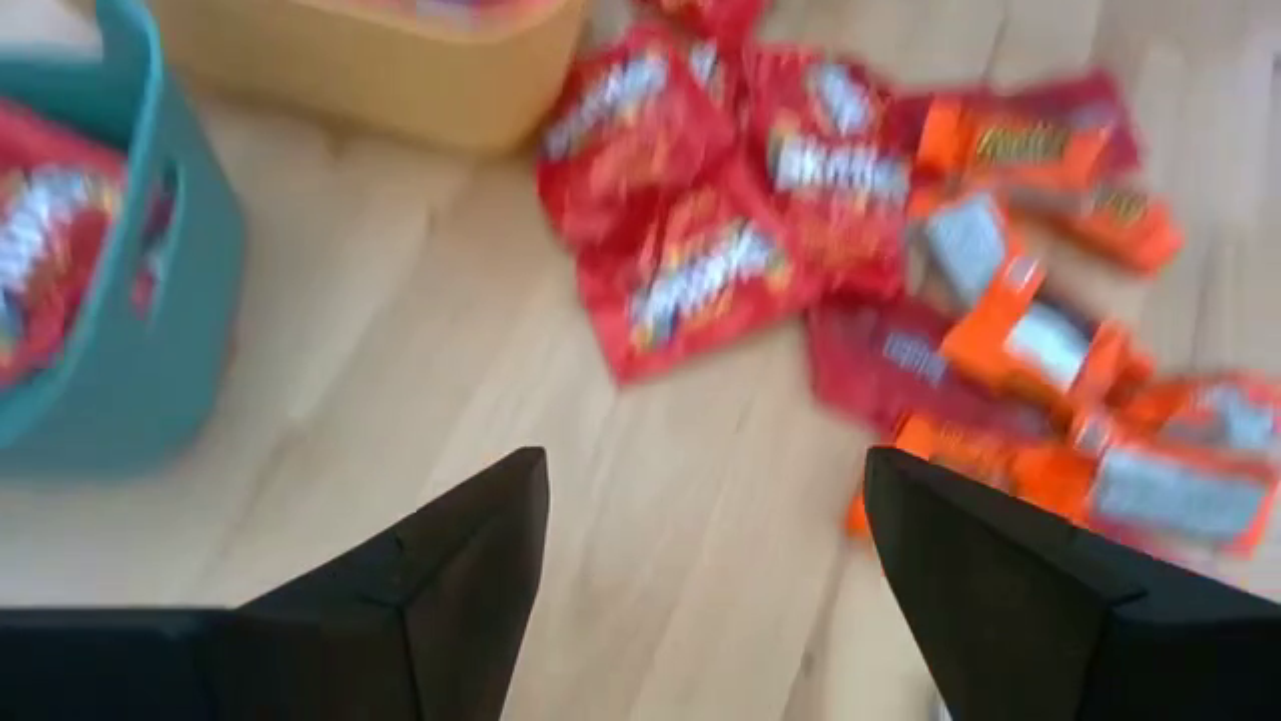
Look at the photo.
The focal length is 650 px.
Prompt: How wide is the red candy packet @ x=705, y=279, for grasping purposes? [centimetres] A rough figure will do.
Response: 6 centimetres

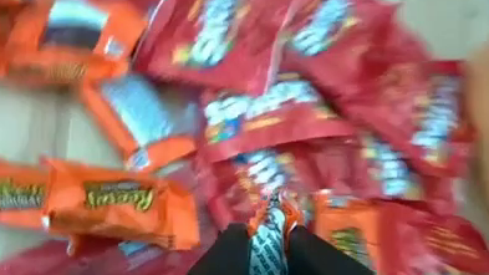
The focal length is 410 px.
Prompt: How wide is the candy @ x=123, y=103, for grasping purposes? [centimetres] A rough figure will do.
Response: 3 centimetres

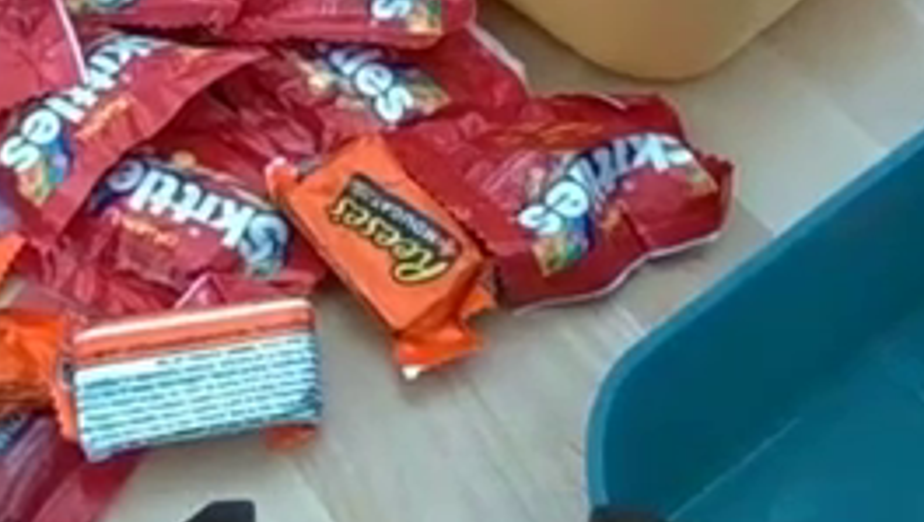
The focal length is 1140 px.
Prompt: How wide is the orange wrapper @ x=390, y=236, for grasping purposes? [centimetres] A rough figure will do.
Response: 3 centimetres

